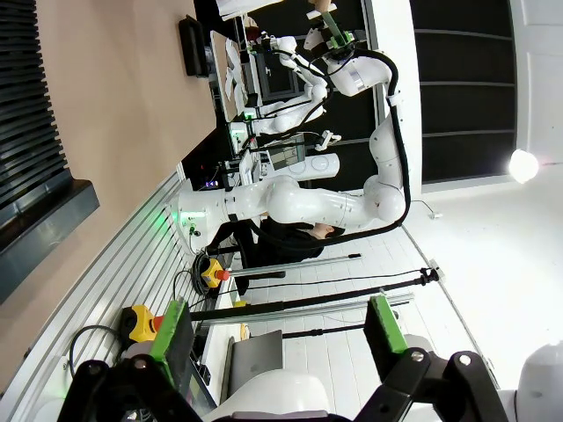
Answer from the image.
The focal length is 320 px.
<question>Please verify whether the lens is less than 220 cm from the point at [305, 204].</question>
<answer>yes</answer>
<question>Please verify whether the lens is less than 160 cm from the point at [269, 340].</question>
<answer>yes</answer>
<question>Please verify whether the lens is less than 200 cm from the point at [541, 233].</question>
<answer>no</answer>
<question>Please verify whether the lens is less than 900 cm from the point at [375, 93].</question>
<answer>yes</answer>
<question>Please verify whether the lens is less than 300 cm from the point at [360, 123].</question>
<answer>no</answer>
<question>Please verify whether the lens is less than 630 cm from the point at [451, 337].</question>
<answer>yes</answer>
